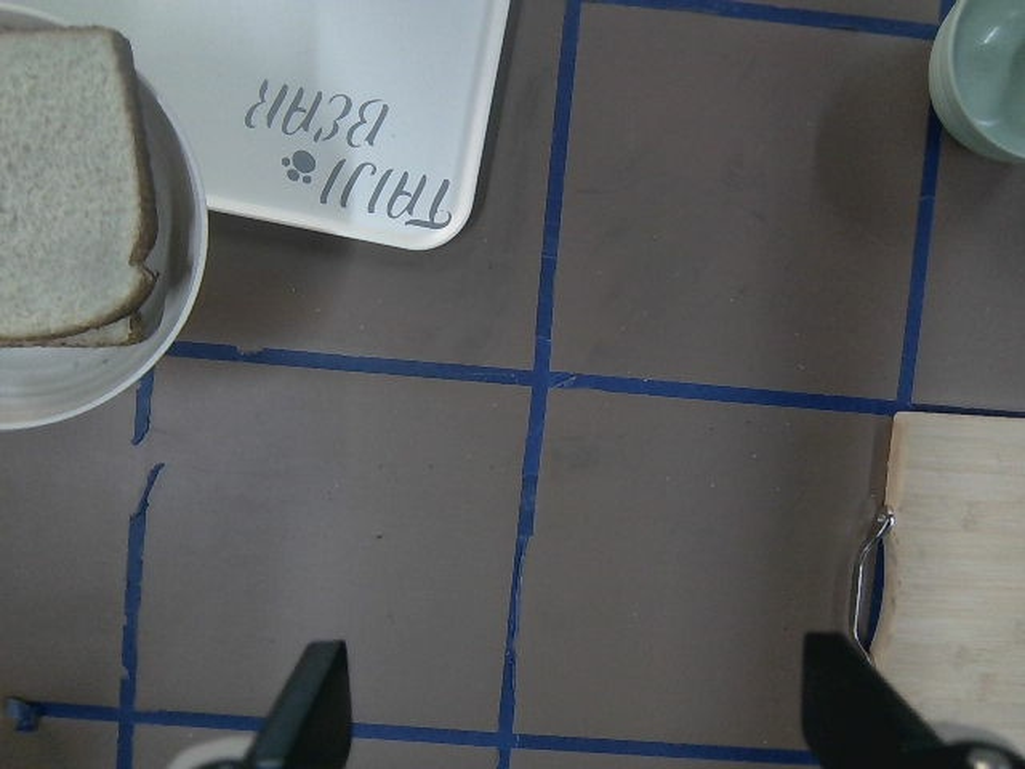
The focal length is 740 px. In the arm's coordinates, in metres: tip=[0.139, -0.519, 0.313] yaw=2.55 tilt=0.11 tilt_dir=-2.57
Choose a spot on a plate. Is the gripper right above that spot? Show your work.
Plate: at (48, 383)
Spot straight below the gripper: (515, 470)
Offset right in the picture ≈ -0.228 m
Offset up in the picture ≈ 0.062 m
Picture right, in the arm's axes = (cos(yaw), sin(yaw)) = (cos(2.55), sin(2.55)) = (-0.830, 0.558)
Picture up, in the arm's axes = (-sin(yaw), cos(yaw)) = (-0.558, -0.830)
Move = offset right × picture right + offset up × picture up = -0.228 × (-0.830, 0.558) + 0.062 × (-0.558, -0.830) = (0.155, -0.179) m
Target = tip + move = (0.139, -0.519) + (0.155, -0.179) = (0.294, -0.698) m
Length of the move = √(0.155² + (-0.179)²) = 0.237 m
Lined up (within 0.02 m)? 0.237 ≥ 0.02, so no
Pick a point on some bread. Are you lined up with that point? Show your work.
Bread: at (76, 183)
Spot straight below the gripper: (515, 470)
Offset right in the picture ≈ -0.187 m
Offset up in the picture ≈ 0.145 m
Picture right, in the arm's axes = (cos(yaw), sin(yaw)) = (cos(2.55), sin(2.55)) = (-0.830, 0.558)
Picture up, in the arm's axes = (-sin(yaw), cos(yaw)) = (-0.558, -0.830)
Move = offset right × picture right + offset up × picture up = -0.187 × (-0.830, 0.558) + 0.145 × (-0.558, -0.830) = (0.074, -0.225) m
Target = tip + move = (0.139, -0.519) + (0.074, -0.225) = (0.213, -0.744) m
Length of the move = √(0.074² + (-0.225)²) = 0.237 m
Lined up (within 0.02 m)? 0.237 ≥ 0.02, so no
